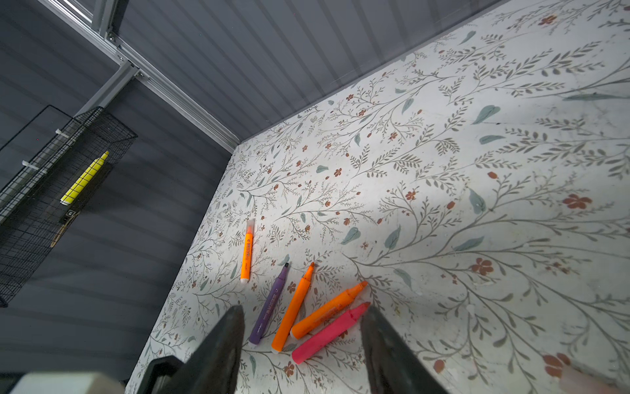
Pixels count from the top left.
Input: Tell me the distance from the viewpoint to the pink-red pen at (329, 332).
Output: around 26.2 centimetres
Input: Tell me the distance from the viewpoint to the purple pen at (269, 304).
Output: around 34.4 centimetres
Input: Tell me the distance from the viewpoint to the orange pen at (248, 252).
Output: around 44.9 centimetres
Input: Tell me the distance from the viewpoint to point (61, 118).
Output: around 53.9 centimetres
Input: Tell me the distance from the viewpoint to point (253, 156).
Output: around 69.4 centimetres
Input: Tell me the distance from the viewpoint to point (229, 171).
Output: around 76.0 centimetres
